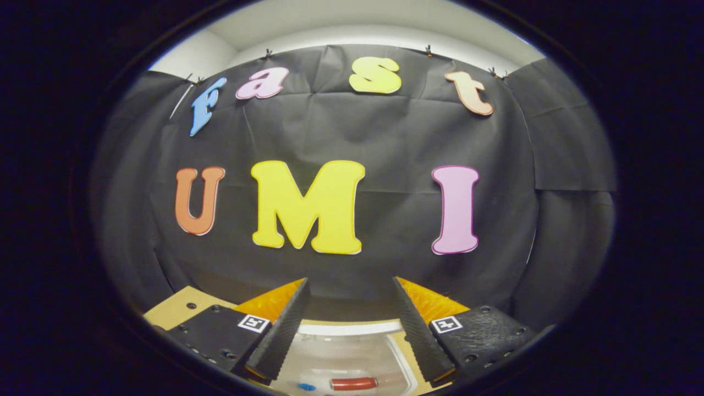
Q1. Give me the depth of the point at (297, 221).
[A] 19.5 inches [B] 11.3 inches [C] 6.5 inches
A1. A

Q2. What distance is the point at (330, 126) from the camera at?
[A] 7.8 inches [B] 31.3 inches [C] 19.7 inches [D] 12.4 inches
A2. C

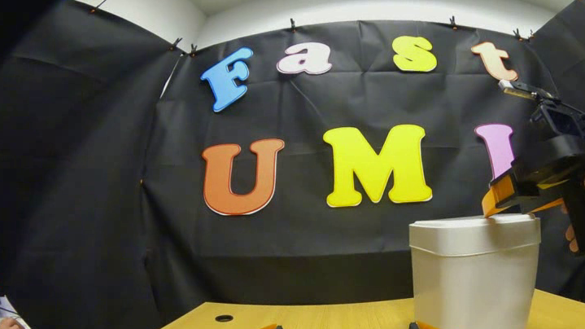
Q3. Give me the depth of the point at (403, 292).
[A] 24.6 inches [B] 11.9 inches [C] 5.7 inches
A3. A

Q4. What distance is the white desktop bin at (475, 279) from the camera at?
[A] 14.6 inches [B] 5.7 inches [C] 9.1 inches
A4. C

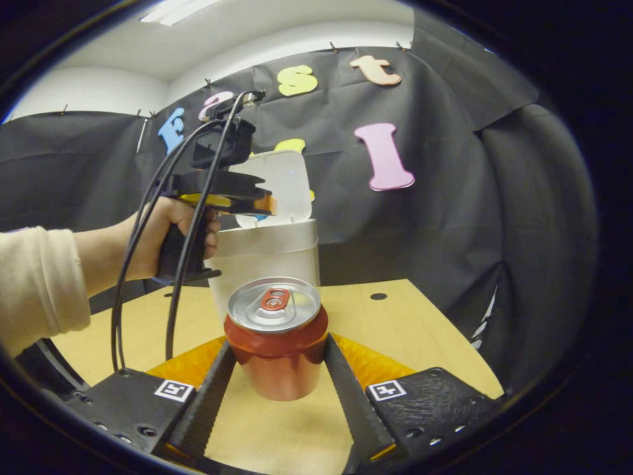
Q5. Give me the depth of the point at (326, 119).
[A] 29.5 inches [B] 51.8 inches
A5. A

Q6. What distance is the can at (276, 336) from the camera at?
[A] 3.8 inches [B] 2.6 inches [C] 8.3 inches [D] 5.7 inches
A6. A

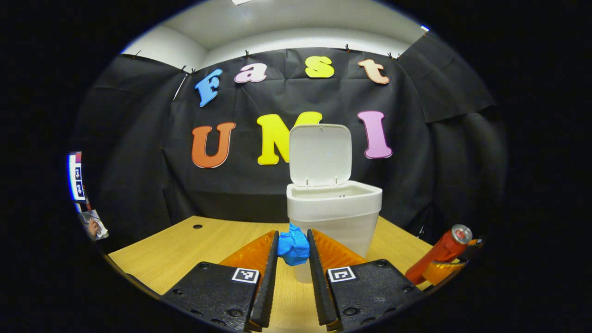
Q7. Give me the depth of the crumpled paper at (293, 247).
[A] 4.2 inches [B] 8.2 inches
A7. A

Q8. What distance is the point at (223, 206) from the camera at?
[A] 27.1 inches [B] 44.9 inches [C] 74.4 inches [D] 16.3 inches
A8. A

